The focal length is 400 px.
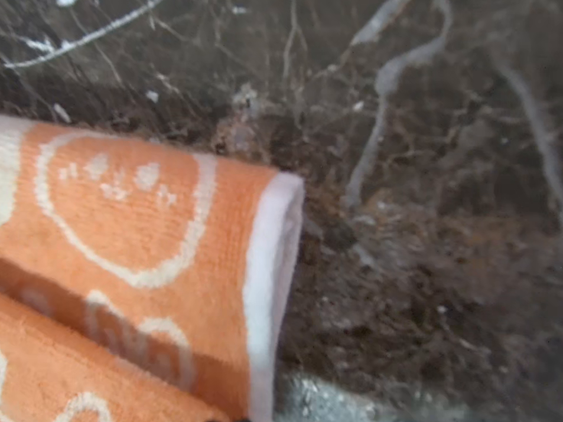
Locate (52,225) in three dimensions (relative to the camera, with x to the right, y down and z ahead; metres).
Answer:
(-0.062, 0.004, 0.100)

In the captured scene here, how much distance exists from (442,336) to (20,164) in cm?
11.5

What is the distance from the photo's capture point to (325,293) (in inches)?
4.23

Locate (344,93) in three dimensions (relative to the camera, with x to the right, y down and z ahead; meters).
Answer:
(0.014, -0.026, 0.097)

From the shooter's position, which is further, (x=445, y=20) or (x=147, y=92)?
(x=147, y=92)

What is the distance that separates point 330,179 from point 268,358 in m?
0.044

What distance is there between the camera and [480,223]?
9.5 centimetres

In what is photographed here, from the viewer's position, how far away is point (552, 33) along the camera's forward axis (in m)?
0.086

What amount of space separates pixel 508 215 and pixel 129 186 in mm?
85

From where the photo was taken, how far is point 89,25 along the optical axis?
11.0 centimetres

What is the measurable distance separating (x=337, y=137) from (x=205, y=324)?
2.11 inches

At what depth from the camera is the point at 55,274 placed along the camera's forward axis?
105 mm

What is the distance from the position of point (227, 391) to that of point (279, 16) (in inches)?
3.48

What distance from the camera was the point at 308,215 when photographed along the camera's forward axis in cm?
10.5

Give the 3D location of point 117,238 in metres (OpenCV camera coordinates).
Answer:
(-0.042, 0.006, 0.096)

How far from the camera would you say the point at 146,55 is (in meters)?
0.107

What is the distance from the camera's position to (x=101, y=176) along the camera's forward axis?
0.093 m

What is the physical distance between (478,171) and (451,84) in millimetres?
19

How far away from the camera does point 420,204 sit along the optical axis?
98 mm
